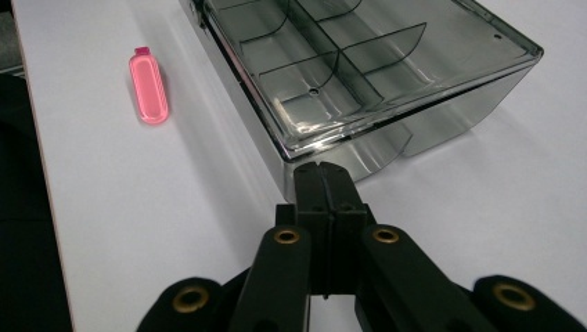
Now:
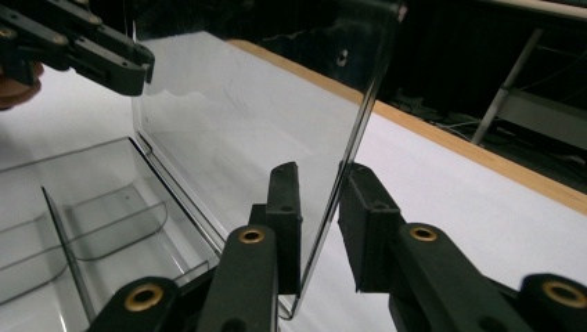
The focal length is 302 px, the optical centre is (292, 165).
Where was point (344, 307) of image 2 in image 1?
[540, 100]
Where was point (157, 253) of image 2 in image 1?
[352, 30]
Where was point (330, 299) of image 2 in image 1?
[525, 92]
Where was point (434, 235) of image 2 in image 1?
on the gripper
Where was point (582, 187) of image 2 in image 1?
out of view
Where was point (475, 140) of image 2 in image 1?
out of view
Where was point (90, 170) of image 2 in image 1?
out of view
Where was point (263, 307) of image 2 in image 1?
on the gripper
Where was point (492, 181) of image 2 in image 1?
out of view
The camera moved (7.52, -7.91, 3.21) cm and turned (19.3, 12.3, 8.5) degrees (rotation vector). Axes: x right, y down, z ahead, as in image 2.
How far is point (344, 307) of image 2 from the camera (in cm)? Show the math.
Same point in image 1: (540, 100)
Lens distortion: small
Without the rotation = (540, 100) rotated by (-19.3, -12.3, -8.5) degrees = (438, 178)
Shift in y = 178 - 307 = -129 px
Pixels from centre = 178 - 165 = 13 px
Depth = (focal length · move down - pixels from centre · move ahead) / shift = (302 · (-7.91) - 13 · 3.21) / (-129) = (-2388.82 - 41.73) / (-129) = -2430.55 / (-129) = 18.8 cm
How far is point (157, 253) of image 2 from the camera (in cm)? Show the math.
Same point in image 1: (352, 30)
Lens distortion: small
Without the rotation = (352, 30) rotated by (-19.3, -12.3, -8.5) degrees = (272, 139)
Shift in x = 272 - 157 = 115 px
Pixels from centre = 272 - 292 = -20 px
Depth = (focal length · move right - pixels from centre · move ahead) / shift = (302 · 7.52 - (-20) · 3.21) / 115 = (2271.04 - (-64.2)) / 115 = 2335.24 / 115 = 20.3 cm
